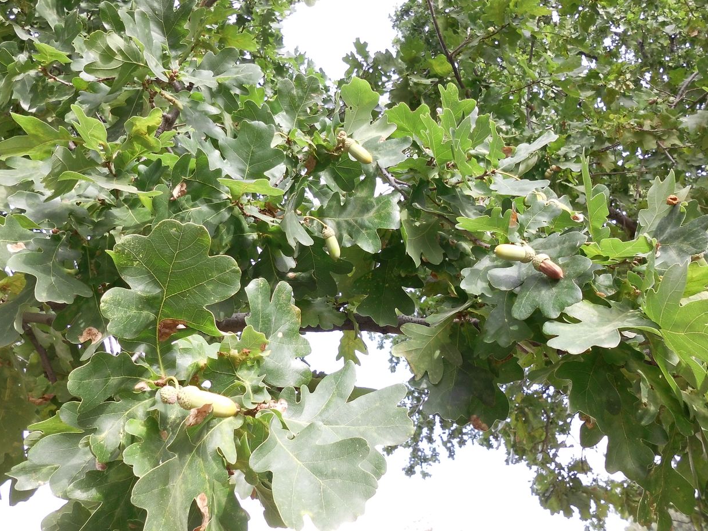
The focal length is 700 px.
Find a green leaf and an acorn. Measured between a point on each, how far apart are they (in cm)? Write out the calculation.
Green leaf: pixel (168, 280), depth ≈ 36.8 cm
Acorn: pixel (206, 399), depth ≈ 33.9 cm
Offset in the image plane ≈ 6.1 cm
Depth offset = 36.8 − 33.9 = 2.9 cm
Straight-line distance = √(offset in the image plane² + depth offset²) = √(6.1² + 2.9²) = 6.8 cm
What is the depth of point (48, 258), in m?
0.444
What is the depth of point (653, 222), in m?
0.476
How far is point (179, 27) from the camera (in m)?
0.532
